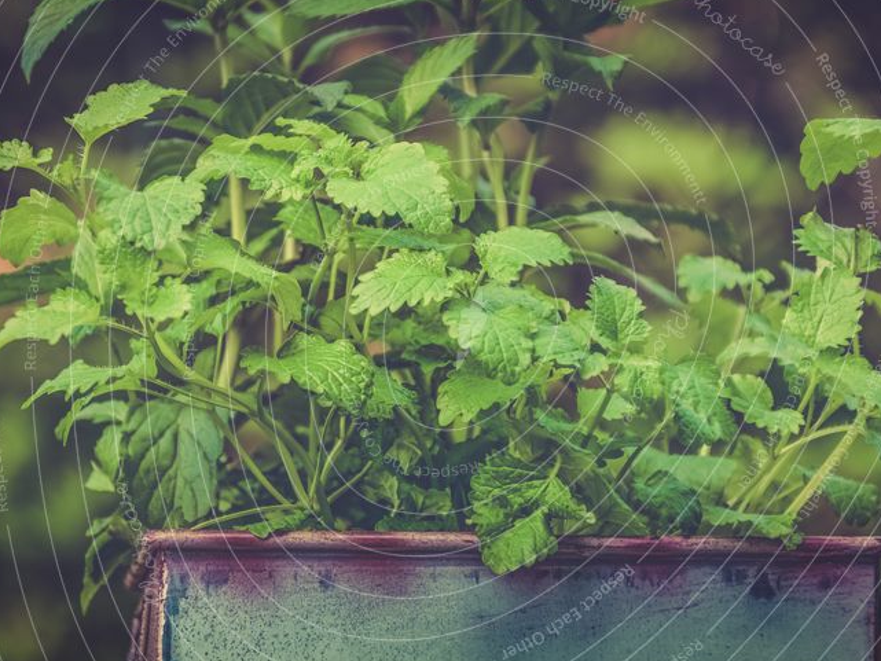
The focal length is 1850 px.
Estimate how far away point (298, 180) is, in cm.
68.7
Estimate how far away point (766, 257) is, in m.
0.784
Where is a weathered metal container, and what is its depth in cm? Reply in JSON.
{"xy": [499, 620], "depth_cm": 68.8}
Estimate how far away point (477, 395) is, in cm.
68.1
